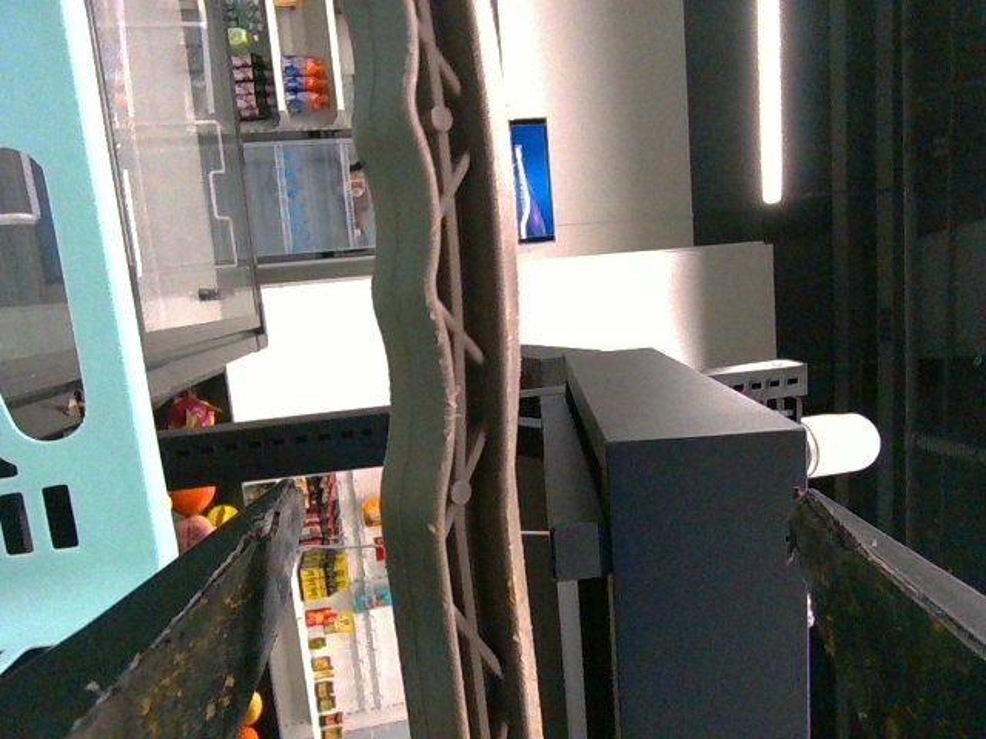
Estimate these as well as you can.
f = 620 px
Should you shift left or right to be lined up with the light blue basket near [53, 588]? left
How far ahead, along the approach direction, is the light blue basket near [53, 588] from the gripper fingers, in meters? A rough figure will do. 0.08
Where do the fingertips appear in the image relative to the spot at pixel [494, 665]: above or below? above
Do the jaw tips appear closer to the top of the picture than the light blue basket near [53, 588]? yes
